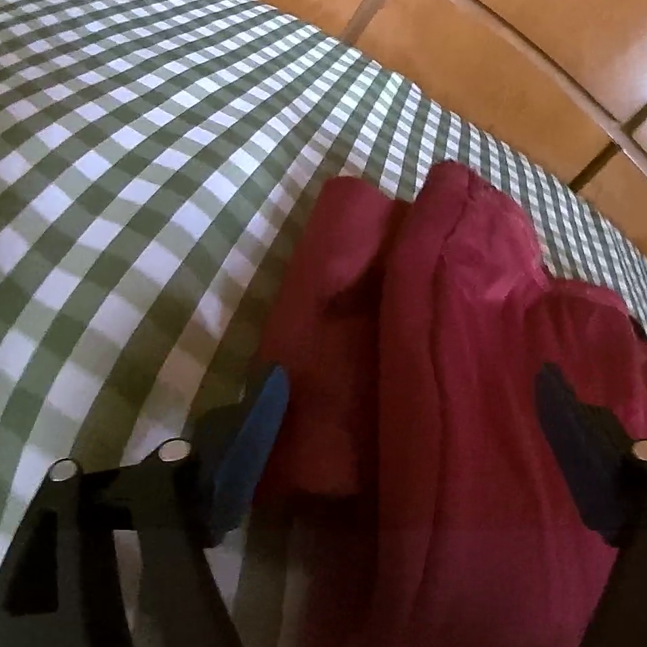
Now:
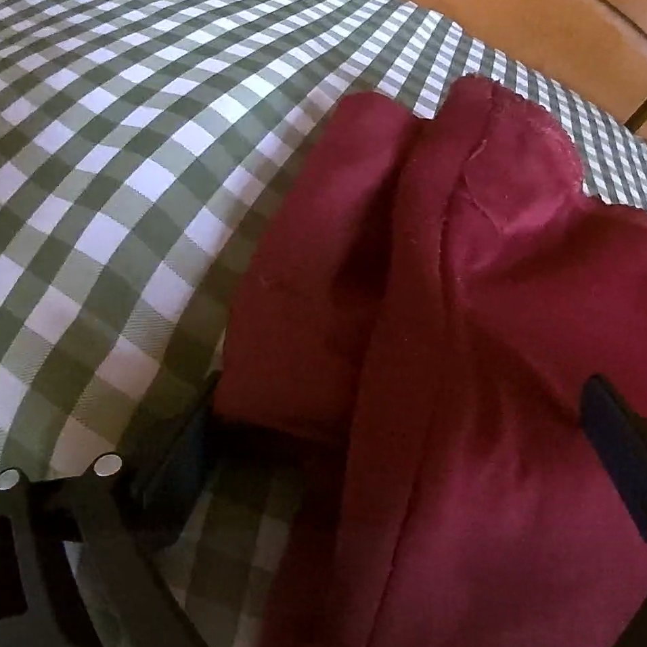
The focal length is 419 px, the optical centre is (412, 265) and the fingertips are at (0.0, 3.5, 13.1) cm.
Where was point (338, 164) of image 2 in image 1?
[331, 252]
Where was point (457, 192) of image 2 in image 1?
[438, 274]
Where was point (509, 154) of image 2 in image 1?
[482, 239]
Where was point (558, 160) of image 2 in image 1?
[521, 243]
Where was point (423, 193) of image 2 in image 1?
[409, 277]
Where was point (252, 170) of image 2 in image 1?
[246, 253]
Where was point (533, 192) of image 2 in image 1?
[500, 271]
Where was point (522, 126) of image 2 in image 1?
[492, 213]
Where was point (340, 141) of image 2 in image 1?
[331, 230]
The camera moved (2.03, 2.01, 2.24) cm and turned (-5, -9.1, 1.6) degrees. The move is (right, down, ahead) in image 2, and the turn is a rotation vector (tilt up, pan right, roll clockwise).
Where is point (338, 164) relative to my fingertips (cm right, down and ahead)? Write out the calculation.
In image 1: (331, 252)
Lens distortion: small
Corrected for the turn = (331, 252) rotated by (5, 9.1, -1.6) degrees = (397, 217)
Shift in x = 397 − 338 = 59 px
Pixels from centre = 397 − 412 = -15 px
Depth = (focal length × move right − pixels from centre × move ahead) ÷ shift = (419 × 2.03 − (-15) × 2.24) ÷ 59 = (850.57 − (-33.6)) ÷ 59 = 884.17 ÷ 59 = 15.0 cm
Right of the camera = (x − centre x) × depth ÷ focal length = (338 − 412) × 15.0 ÷ 419 = -2.6 cm
Down from the camera = (y − centre y) × depth ÷ focal length = (164 − 265) × 15.0 ÷ 419 = -3.6 cm
Offset = (right, down, depth) − fingertips = (-2.6, -3.6, 15.0) − (0.0, 3.5, 13.1) = (-2.6, -7.1, 1.9) cm
If I closed now, would that point be between the fingertips? no
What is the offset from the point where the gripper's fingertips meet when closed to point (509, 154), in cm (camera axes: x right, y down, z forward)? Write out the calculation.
In image 1: (482, 239)
Lens distortion: too large to triangulate
Depth by eye ≈ 16.9 cm
Right of the camera ≈ 4.1 cm
Down from the camera ≈ -4.7 cm
Offset = (right, down, depth) − fingertips = (4.1, -4.7, 16.9) − (0.0, 3.5, 13.1) = (4.1, -8.2, 3.8) cm
If I closed now, would that point be between the fingertips? no
